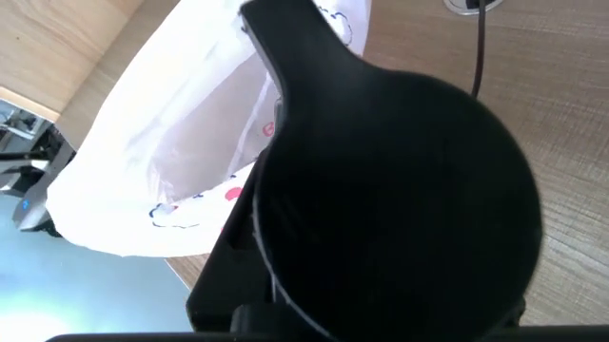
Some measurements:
In this picture, how far from the camera is the spot at pixel (x=49, y=21)?
523 mm

Work out how far the spot at pixel (x=556, y=315) is from the camera's viewpoint.
195 mm

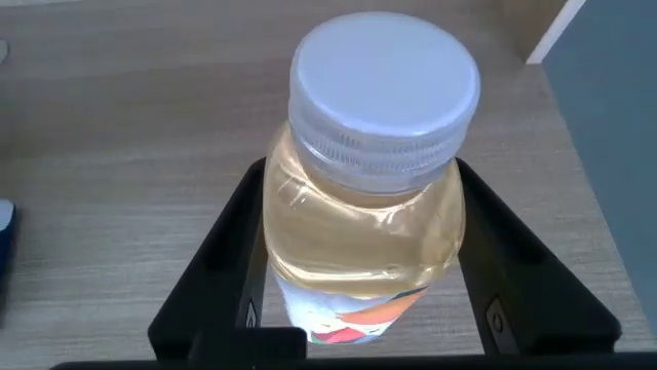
In this picture, how far from the camera is the spot at pixel (x=202, y=151)?
317 mm

Work out how far the spot at pixel (x=110, y=164) is from the camera's viewpoint.
314 mm

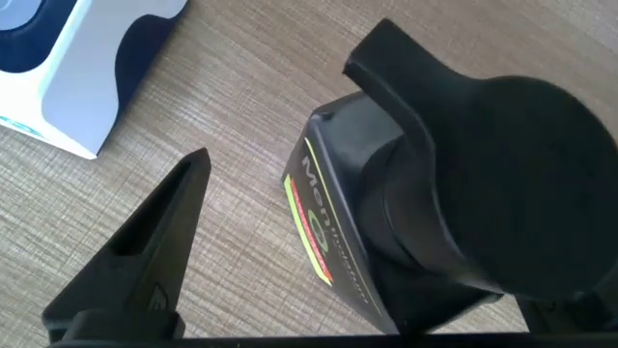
In this picture, how far from the camera is the spot at pixel (x=67, y=142)?
151 mm

Work out how far the spot at pixel (x=511, y=307) is from the camera's viewpoint.
186 mm

